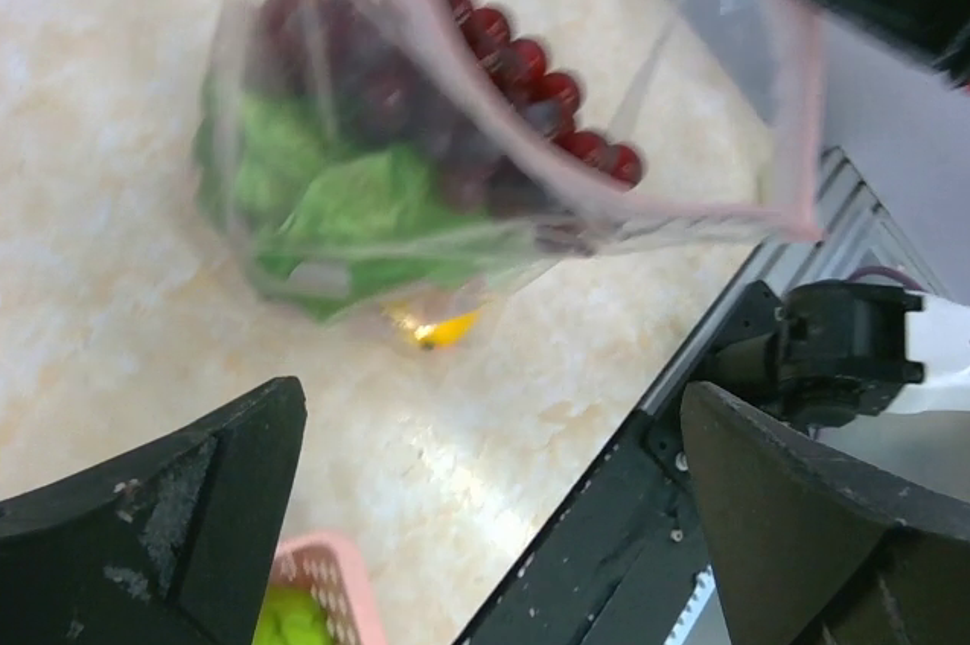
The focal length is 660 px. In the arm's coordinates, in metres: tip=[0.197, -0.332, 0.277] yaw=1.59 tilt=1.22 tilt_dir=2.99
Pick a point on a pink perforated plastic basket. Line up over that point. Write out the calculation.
Pink perforated plastic basket: at (317, 560)
Where the gripper would land: (294, 475)
Gap right in the picture ≈ 0.004 m
Gap up in the picture ≈ -0.043 m
Picture right, in the arm's axes = (cos(yaw), sin(yaw)) = (cos(1.59), sin(1.59)) = (-0.019, 1.000)
Picture up, in the arm's axes = (-sin(yaw), cos(yaw)) = (-1.000, -0.019)
Move = gap right × picture right + gap up × picture up = 0.004 × (-0.019, 1.000) + (-0.043) × (-1.000, -0.019) = (0.043, 0.005) m
New position = tip + move = (0.197, -0.332) + (0.043, 0.005) = (0.240, -0.327) m
Distance to move = √(0.043² + 0.005²) = 0.043 m
Already lined up (within 0.02 m)? 0.043 ≥ 0.02, so no
